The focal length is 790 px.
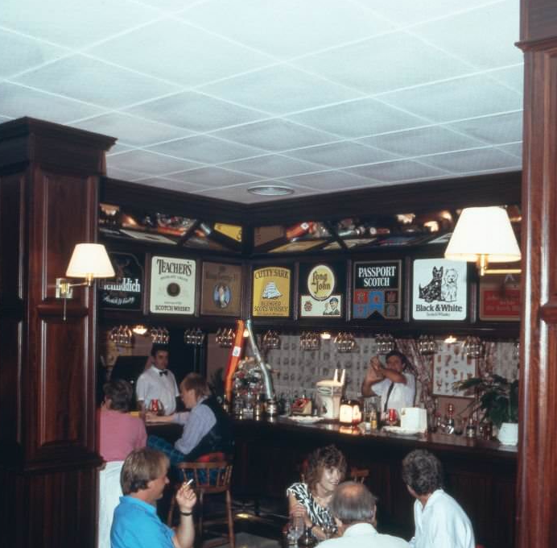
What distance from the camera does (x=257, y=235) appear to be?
8.59 m

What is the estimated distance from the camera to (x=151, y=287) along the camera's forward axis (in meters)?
7.92

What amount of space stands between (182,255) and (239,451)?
6.79 feet

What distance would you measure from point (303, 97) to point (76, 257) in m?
1.69

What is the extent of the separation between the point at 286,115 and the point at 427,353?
13.4ft

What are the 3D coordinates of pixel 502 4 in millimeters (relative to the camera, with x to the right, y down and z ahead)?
(857, -1027, 3020)

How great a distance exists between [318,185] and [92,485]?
330 centimetres

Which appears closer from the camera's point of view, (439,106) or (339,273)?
(439,106)

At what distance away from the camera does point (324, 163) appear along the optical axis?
6047 mm

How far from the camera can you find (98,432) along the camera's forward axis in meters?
5.25

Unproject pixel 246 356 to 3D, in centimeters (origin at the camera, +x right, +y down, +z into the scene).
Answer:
(-37, 97, 918)

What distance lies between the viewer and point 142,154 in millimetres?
5912

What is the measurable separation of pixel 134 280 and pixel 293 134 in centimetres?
323

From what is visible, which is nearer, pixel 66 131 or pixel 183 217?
pixel 66 131

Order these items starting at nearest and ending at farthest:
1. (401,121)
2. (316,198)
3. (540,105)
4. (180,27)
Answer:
(540,105)
(180,27)
(401,121)
(316,198)

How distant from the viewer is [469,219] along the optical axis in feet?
10.3

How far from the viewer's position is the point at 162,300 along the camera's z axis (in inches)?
315

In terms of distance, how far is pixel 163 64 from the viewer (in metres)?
3.82

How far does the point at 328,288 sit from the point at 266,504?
224 cm

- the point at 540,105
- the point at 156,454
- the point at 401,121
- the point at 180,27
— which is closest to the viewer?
the point at 540,105

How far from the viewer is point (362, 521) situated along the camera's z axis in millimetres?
3338

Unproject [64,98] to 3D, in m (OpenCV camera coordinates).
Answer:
(-1.18, -0.97, 4.46)

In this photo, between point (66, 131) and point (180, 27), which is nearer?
point (180, 27)
